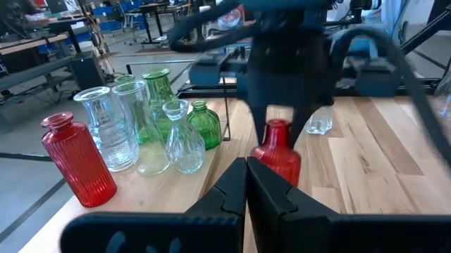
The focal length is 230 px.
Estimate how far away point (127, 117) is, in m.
0.337
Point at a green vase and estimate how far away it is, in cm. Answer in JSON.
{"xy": [202, 117], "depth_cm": 40.6}
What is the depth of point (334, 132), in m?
0.494
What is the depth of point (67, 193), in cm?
167.6
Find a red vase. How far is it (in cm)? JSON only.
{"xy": [68, 143], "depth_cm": 27.6}
